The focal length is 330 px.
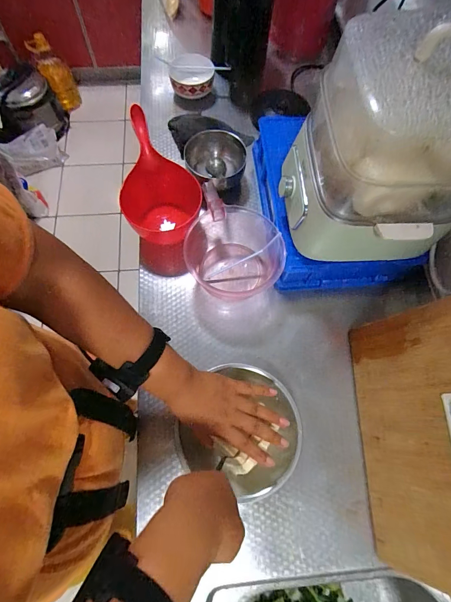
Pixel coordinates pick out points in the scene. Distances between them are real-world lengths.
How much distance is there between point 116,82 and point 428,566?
2.61 meters

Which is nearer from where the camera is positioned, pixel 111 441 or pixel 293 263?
pixel 111 441

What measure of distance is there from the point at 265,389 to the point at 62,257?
1.065 ft

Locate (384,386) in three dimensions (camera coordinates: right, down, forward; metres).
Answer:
(0.241, 0.128, 0.521)

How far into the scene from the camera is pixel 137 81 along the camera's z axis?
2.10 m

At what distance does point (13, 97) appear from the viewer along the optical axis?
145.4 cm

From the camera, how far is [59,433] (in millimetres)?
289

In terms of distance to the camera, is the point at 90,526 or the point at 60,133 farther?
the point at 60,133

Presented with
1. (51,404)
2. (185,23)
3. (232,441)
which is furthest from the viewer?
(185,23)

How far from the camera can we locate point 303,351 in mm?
602

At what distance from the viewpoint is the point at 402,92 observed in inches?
13.02

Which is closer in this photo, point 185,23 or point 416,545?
point 416,545

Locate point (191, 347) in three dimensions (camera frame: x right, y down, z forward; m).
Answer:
(-0.062, 0.080, 0.595)

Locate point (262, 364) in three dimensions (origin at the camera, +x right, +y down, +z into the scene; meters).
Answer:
(0.063, 0.106, 0.586)

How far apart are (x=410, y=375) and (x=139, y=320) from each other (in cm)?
38.6

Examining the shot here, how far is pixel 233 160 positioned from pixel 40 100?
1.41 meters

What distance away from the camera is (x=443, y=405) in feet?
1.44

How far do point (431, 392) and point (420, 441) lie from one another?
6.7 centimetres

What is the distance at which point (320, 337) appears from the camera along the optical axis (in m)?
0.61

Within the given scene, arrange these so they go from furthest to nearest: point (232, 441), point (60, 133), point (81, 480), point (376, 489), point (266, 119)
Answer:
1. point (60, 133)
2. point (266, 119)
3. point (376, 489)
4. point (232, 441)
5. point (81, 480)

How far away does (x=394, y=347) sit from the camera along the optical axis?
51.5 centimetres

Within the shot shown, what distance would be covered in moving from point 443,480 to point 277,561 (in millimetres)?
259

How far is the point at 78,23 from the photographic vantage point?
1.71m
